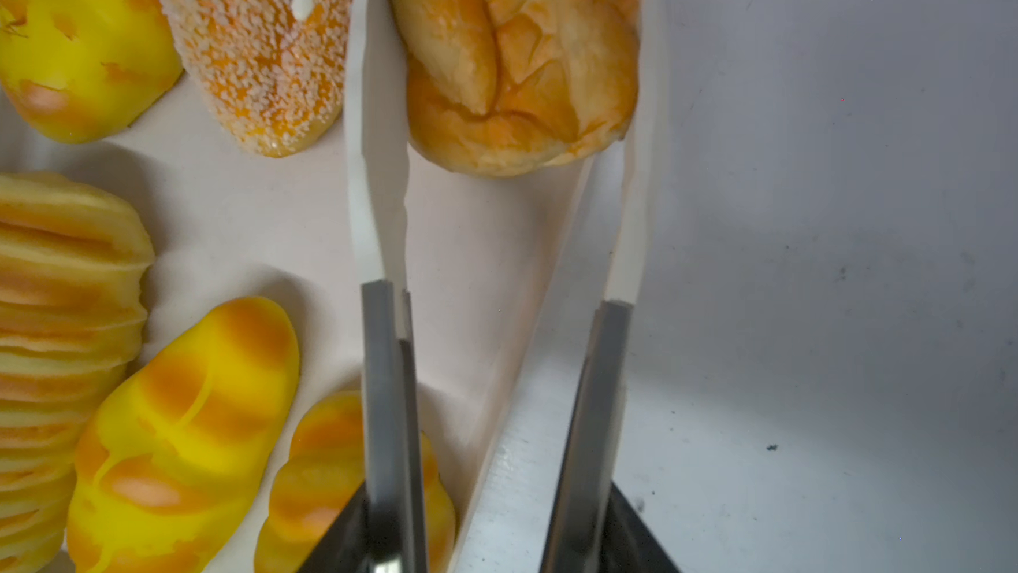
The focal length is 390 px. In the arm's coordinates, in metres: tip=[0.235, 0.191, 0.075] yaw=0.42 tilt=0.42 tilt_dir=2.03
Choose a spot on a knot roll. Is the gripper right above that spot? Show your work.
Knot roll: pixel (517, 49)
Going straight down, the gripper lands at: (484, 396)
Gap right in the picture ≈ 0.009 m
Gap up in the picture ≈ 0.106 m
Picture right, in the arm's axes = (cos(yaw), sin(yaw)) = (cos(0.42), sin(0.42)) = (0.913, 0.408)
Picture up, in the arm's axes = (-sin(yaw), cos(yaw)) = (-0.408, 0.913)
Move = gap right · picture right + gap up · picture up = 0.009 · (0.913, 0.408) + 0.106 · (-0.408, 0.913) = (-0.035, 0.100) m
Goal = tip + move = (0.235, 0.191) + (-0.035, 0.100) = (0.200, 0.291) m
Length of the move = √((-0.035)² + 0.100²) = 0.106 m
Lined up (within 0.02 m)? 0.106 ≥ 0.02, so no
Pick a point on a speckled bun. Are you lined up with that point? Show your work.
Speckled bun: pixel (259, 39)
Going straight down, the gripper lands at: (484, 396)
Gap right in the picture ≈ -0.068 m
Gap up in the picture ≈ 0.115 m
Picture right, in the arm's axes = (cos(yaw), sin(yaw)) = (cos(0.42), sin(0.42)) = (0.913, 0.408)
Picture up, in the arm's axes = (-sin(yaw), cos(yaw)) = (-0.408, 0.913)
Move = gap right · picture right + gap up · picture up = -0.068 · (0.913, 0.408) + 0.115 · (-0.408, 0.913) = (-0.109, 0.077) m
Goal = tip + move = (0.235, 0.191) + (-0.109, 0.077) = (0.126, 0.268) m
Length of the move = √((-0.109)² + 0.077²) = 0.133 m
Lined up (within 0.02 m)? 0.133 ≥ 0.02, so no
